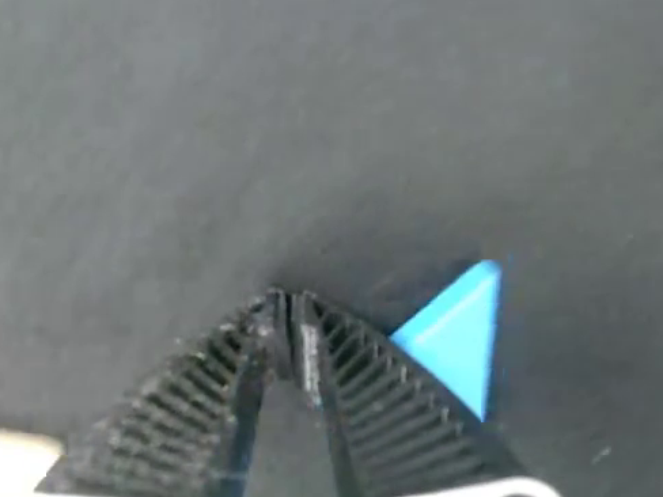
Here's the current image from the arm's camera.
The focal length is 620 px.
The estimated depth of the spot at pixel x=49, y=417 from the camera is 122 mm.
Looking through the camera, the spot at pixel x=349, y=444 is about 90 mm away.
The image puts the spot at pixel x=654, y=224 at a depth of 119 mm.
